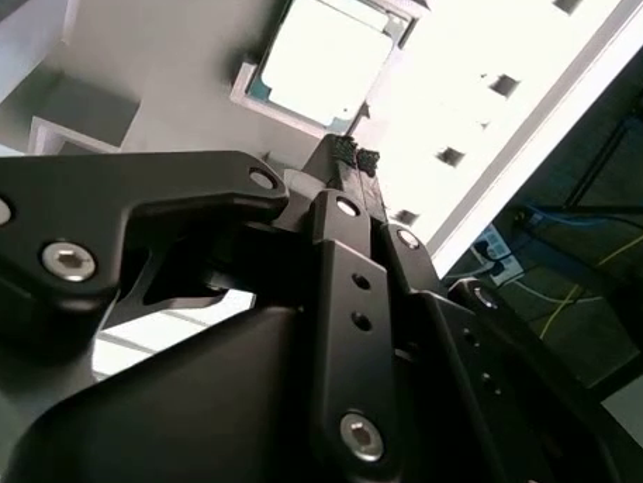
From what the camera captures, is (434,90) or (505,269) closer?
(434,90)

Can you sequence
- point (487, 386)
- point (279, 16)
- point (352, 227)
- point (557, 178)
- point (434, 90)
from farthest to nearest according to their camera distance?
point (557, 178) > point (434, 90) > point (279, 16) > point (352, 227) > point (487, 386)

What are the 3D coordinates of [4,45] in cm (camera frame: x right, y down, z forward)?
(-9.3, -5.8, 16.2)

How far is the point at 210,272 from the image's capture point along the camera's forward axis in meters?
0.112

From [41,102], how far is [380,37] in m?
0.149

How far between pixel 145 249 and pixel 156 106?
16.4 centimetres

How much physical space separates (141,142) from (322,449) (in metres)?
0.220

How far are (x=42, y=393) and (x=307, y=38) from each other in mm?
180

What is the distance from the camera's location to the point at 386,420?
0.242 feet

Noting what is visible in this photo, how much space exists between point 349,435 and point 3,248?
50mm

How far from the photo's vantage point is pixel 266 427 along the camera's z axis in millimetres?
72

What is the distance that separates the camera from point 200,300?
113mm

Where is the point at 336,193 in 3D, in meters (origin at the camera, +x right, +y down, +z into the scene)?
(0.004, -0.011, 0.131)

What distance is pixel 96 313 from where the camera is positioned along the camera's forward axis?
72 millimetres

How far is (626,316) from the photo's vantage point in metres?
1.332

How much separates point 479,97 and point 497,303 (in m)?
0.152

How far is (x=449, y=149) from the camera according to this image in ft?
0.904

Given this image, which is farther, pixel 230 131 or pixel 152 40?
pixel 230 131

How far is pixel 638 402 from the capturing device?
5.323 ft

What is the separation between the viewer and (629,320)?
1316mm

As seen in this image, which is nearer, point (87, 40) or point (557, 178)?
point (87, 40)

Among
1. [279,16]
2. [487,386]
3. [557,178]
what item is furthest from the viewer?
[557,178]

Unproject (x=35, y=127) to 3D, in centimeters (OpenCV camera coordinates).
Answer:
(-10.8, -4.3, 20.8)
